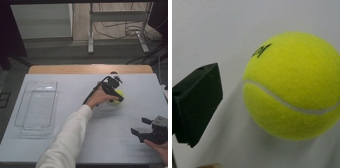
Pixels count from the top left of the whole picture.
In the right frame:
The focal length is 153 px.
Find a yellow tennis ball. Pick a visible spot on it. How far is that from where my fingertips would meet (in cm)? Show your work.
Where the fingertips would meet: pixel (284, 77), depth ≈ 10.8 cm
Yellow tennis ball: pixel (296, 85), depth ≈ 6.8 cm
Ahead = object depth - fingertip depth = 6.8 - 10.8 = -4.0 cm
Right of the fingertips ≈ 0.4 cm
Down from the fingertips ≈ 0.5 cm
Distance = √(ahead² + right² + down²) = √((-4.0)² + 0.4² + 0.5²) = 4.1 cm
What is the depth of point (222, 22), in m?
0.140
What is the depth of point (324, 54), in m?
0.075
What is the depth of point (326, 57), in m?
0.075
